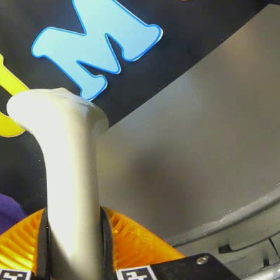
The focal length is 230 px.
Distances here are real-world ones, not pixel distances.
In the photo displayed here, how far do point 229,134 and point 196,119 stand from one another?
0.237ft

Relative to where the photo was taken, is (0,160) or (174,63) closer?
(174,63)

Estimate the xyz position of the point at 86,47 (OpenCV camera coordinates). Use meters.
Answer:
(-0.154, -0.328, 0.660)

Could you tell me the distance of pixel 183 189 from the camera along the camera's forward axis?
0.876 ft

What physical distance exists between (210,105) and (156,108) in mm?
128

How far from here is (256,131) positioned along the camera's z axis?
0.779ft

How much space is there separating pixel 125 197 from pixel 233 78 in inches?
9.81

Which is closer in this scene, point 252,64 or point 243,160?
point 243,160

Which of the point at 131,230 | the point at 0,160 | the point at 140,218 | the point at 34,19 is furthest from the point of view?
the point at 0,160

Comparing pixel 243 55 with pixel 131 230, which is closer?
pixel 131 230

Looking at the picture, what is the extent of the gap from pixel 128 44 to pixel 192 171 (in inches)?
20.93

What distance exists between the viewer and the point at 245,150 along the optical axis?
0.236 m

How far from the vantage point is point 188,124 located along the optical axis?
33.6 centimetres

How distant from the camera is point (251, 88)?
28.1 centimetres

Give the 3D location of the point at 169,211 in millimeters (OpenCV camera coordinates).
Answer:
(38, 94, 260)

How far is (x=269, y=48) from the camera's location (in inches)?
11.40

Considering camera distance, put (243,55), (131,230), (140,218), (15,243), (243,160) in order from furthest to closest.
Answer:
(243,55) → (140,218) → (243,160) → (131,230) → (15,243)

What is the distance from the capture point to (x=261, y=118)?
24.3cm

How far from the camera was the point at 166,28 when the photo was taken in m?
0.611

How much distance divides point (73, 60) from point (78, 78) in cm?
7.1

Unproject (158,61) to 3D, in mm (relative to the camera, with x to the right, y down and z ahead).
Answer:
(67, -266, 677)

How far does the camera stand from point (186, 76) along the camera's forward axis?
0.427 meters

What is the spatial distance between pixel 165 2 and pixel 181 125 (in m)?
0.467
